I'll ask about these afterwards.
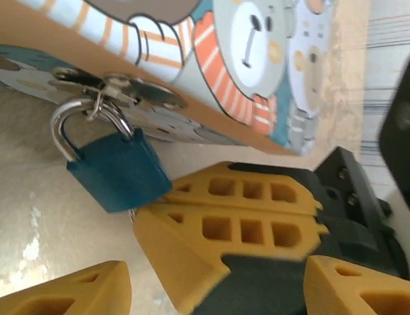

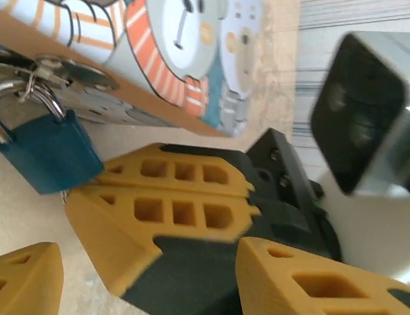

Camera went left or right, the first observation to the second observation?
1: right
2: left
1
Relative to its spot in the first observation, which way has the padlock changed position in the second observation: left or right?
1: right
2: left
2
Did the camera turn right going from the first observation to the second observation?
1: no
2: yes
2
